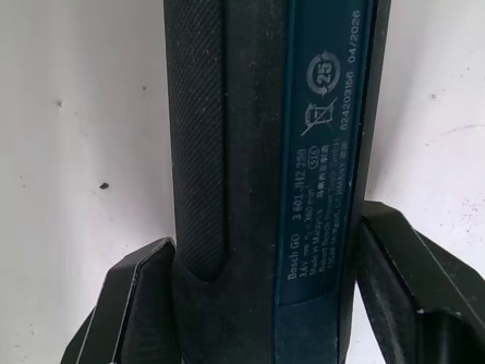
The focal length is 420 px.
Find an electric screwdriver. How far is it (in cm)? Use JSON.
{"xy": [277, 46], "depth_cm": 6.3}
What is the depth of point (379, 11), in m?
0.065
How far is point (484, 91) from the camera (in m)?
0.096
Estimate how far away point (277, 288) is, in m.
0.077
